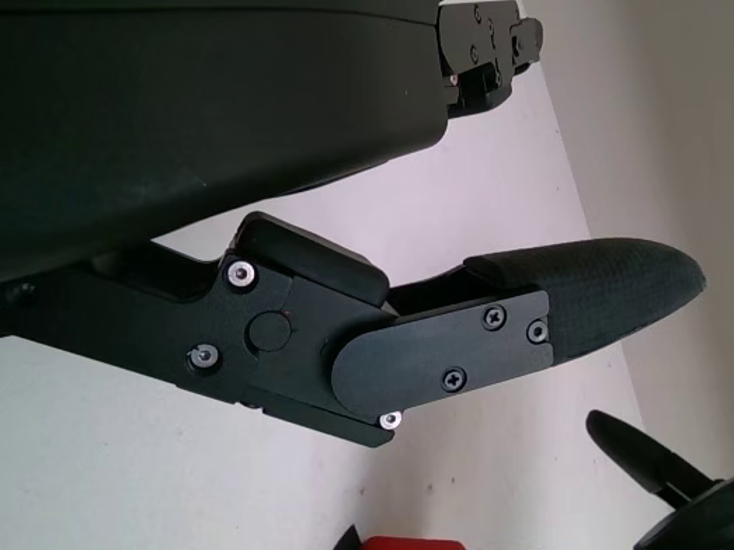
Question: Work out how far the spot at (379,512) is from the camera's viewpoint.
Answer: 25.0 centimetres.

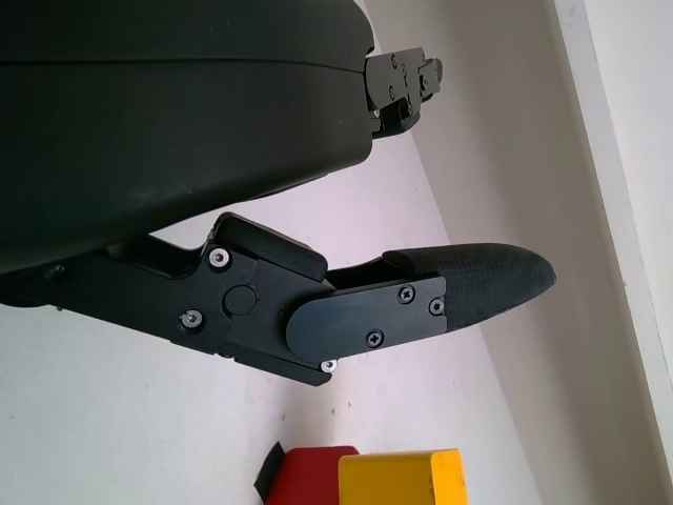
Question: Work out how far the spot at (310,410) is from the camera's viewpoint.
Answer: 27.5 centimetres.

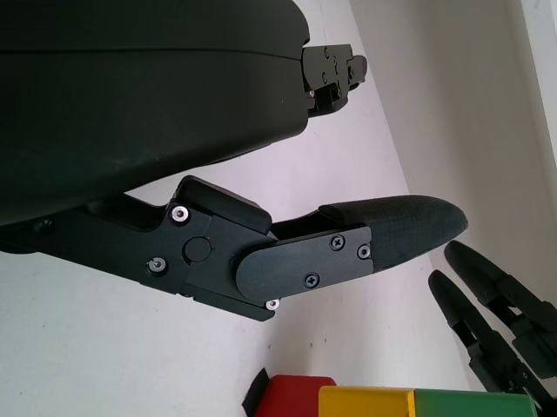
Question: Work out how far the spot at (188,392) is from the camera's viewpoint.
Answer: 18.2 centimetres.

